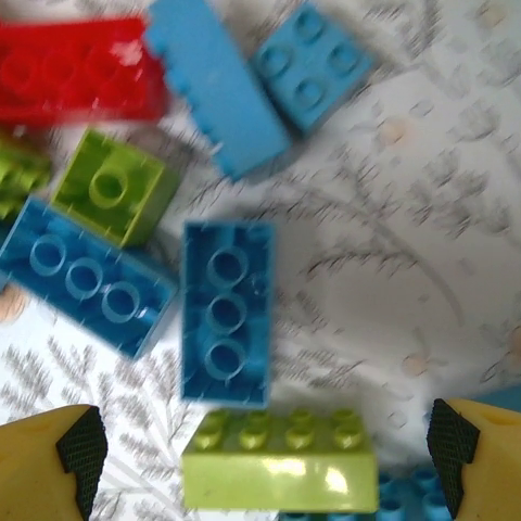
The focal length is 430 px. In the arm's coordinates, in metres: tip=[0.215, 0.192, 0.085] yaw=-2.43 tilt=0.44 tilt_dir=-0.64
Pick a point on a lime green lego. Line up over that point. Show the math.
Lime green lego: at (280, 478)
Going straight down, the gripper lands at: (284, 349)
Gap right in the image: about 0.000 m
Gap up in the image: about -0.037 m
Image right, in the arm's axes = (cos(yaw), sin(yaw)) = (cos(-2.43), sin(-2.43)) = (-0.757, -0.653)
Image up, in the arm's axes = (-sin(yaw), cos(yaw)) = (0.653, -0.757)
Move = gap right * image right + gap up * image up = 0.000 * (-0.757, -0.653) + (-0.037) * (0.653, -0.757) = (-0.024, 0.028) m
New position = tip + move = (0.215, 0.192) + (-0.024, 0.028) = (0.191, 0.220) m
Length of the move = sqrt((-0.024)^2 + 0.028^2) = 0.037 m
Lined up before the move (within 0.02 m)? 0.037 >= 0.02, so no
